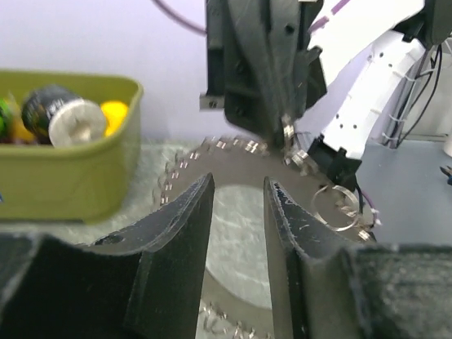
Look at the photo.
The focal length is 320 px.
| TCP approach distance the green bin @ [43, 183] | 6.3 inches |
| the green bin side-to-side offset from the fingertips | Left by 11.5 inches |
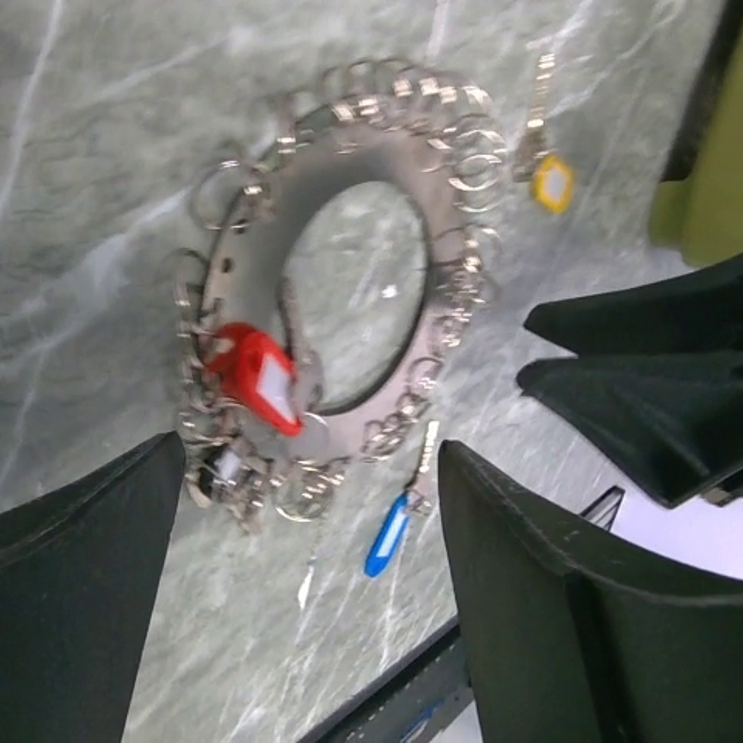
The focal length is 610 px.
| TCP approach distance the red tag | 1.4 inches |
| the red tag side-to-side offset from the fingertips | Left by 0.7 inches |
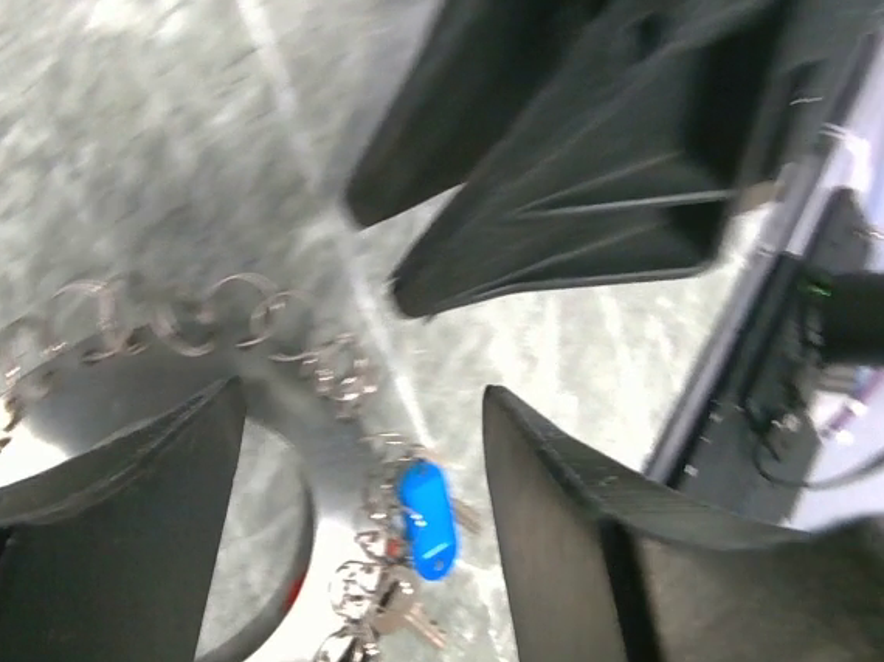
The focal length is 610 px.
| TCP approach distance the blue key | 0.7 inches |
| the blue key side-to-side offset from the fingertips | Right by 0.8 inches |
